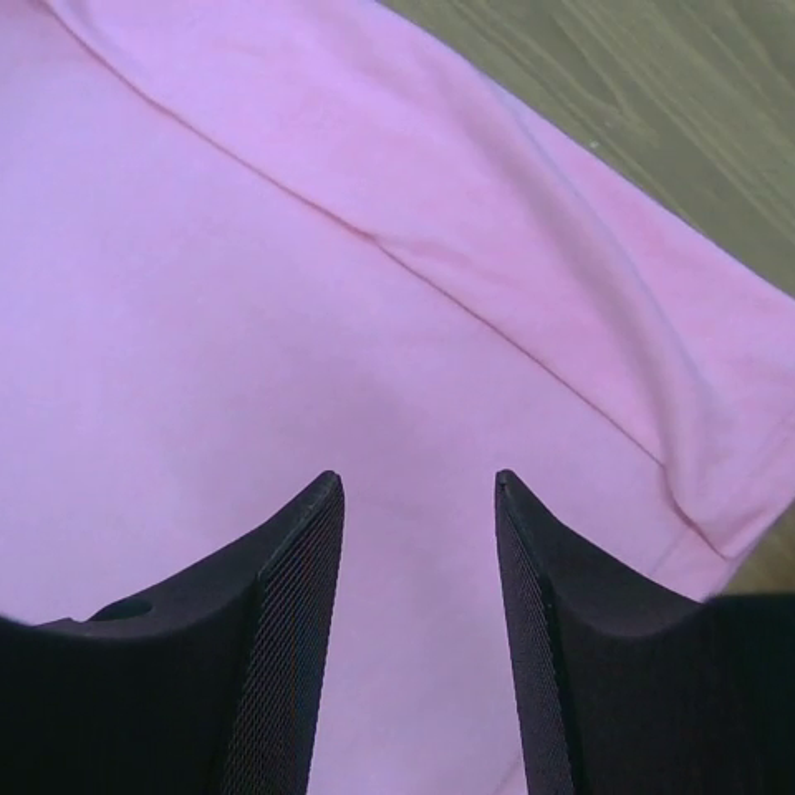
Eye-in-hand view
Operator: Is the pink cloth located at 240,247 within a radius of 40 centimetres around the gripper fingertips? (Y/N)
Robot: Y
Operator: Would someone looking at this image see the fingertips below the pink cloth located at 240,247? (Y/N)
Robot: Y
